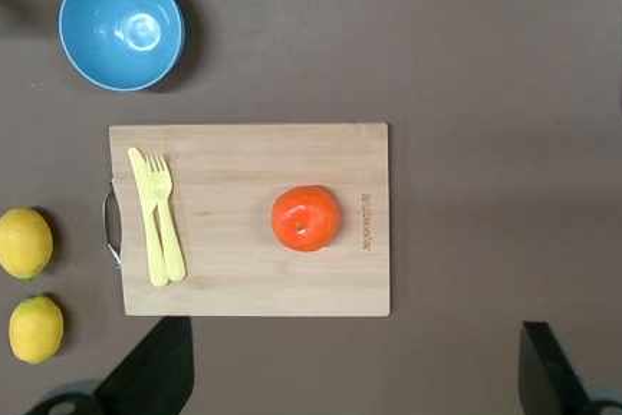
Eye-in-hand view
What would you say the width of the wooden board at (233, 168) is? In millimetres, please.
322mm
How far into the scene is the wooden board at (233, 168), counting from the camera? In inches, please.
26.1in
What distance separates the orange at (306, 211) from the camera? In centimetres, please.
61.3cm
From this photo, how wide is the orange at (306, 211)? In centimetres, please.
7.5cm
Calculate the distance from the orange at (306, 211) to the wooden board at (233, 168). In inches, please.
4.6in
